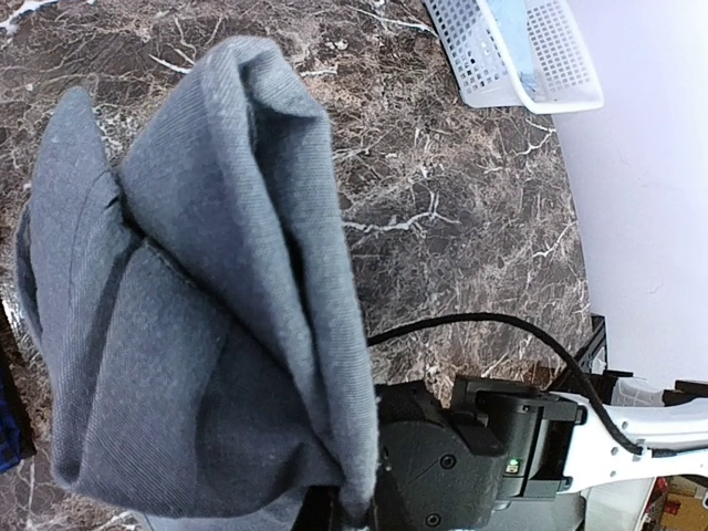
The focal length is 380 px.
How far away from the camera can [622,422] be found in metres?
0.188

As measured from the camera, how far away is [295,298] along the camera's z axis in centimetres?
7.7

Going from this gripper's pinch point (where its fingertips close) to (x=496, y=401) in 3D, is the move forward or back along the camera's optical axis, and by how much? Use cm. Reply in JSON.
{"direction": "forward", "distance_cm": 10.5}

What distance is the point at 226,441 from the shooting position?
0.087 meters

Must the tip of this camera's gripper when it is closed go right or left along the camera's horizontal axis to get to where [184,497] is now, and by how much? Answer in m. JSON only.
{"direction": "left", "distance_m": 0.042}

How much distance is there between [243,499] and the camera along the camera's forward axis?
0.276ft

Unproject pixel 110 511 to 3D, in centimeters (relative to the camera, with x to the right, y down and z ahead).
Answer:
(-18.8, 19.6, 22.0)

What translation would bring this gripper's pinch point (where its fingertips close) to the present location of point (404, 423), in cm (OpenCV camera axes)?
(2.0, 0.5, 4.2)

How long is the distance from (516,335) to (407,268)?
0.226 metres

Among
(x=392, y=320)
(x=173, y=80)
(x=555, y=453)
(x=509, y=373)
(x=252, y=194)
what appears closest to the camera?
(x=252, y=194)

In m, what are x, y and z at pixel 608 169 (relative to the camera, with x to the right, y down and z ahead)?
(0.511, -0.187, 0.594)

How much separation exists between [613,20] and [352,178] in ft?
2.063

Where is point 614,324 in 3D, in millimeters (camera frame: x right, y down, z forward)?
(587, 126, 675)

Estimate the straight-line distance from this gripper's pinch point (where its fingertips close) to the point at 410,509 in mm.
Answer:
59

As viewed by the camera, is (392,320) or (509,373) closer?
(392,320)

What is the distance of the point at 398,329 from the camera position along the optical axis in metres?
0.370

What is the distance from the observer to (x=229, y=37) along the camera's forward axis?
0.288 m

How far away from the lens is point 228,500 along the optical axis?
0.083 metres

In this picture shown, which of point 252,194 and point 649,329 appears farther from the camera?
point 649,329

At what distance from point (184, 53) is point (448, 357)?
40.8 centimetres

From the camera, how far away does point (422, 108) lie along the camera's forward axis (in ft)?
1.334

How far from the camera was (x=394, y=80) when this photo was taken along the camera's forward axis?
38.6 centimetres

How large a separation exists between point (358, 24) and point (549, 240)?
1.409 feet

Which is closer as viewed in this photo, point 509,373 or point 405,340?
point 405,340

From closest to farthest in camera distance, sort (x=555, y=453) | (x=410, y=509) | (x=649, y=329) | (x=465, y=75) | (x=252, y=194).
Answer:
(x=252, y=194), (x=410, y=509), (x=555, y=453), (x=465, y=75), (x=649, y=329)

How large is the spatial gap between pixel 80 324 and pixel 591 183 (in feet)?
2.650

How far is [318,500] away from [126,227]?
3.64 inches
